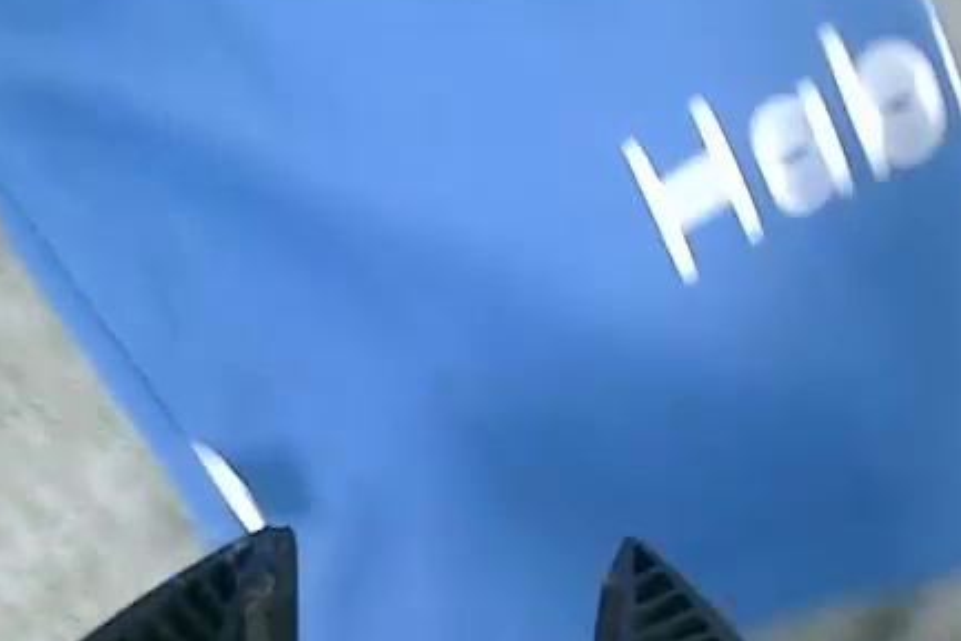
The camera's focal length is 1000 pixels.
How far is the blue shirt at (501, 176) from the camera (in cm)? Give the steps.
True size ≈ 16.0 cm
Edge pixels: (80, 342), (933, 7)
Size in pixels = √((933 − 80)² + (342 − 7)²) = 916 px
Distance = focal length × true size / size in pixels = 1000 × 16.0 / 916 = 17.5 cm
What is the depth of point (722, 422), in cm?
19.3
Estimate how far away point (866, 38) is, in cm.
17.3
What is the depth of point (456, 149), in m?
0.176
